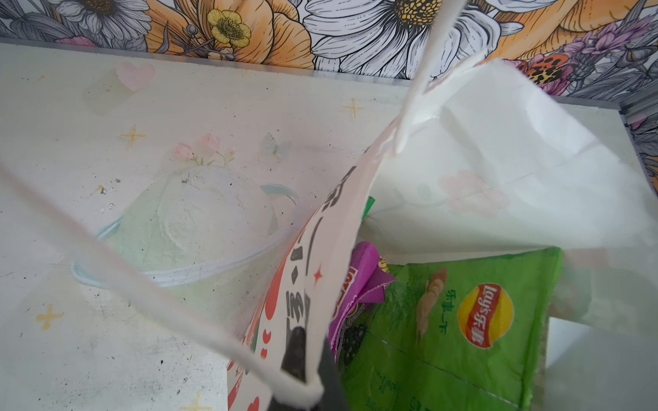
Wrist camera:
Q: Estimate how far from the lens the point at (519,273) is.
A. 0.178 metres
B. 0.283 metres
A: A
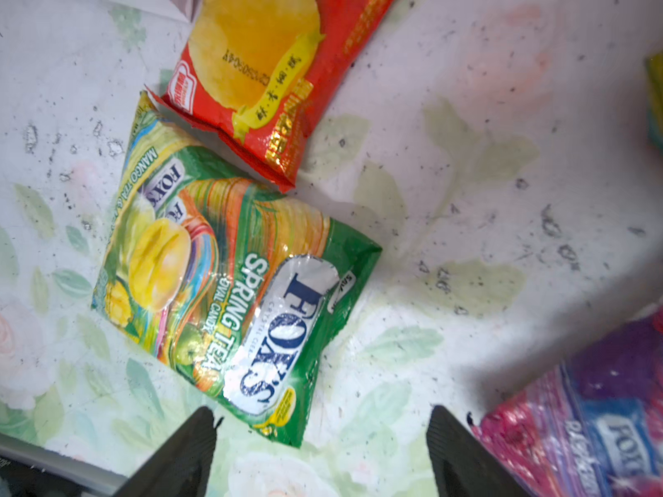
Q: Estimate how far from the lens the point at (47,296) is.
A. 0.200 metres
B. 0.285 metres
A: A
